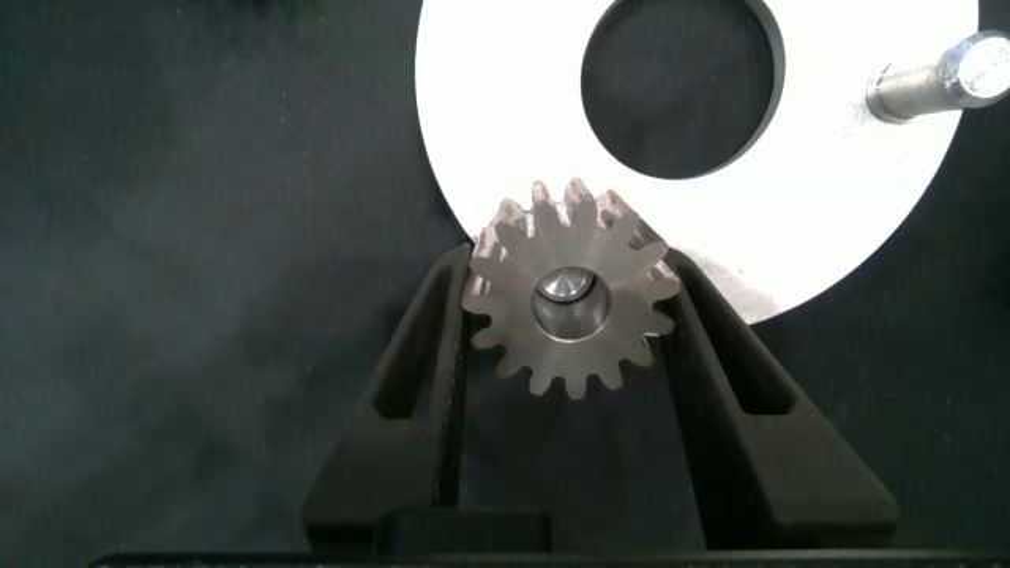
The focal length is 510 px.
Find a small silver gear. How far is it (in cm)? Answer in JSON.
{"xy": [573, 294], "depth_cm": 11.1}
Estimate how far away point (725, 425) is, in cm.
7.7
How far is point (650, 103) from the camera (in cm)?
13.5
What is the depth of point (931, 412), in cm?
14.8
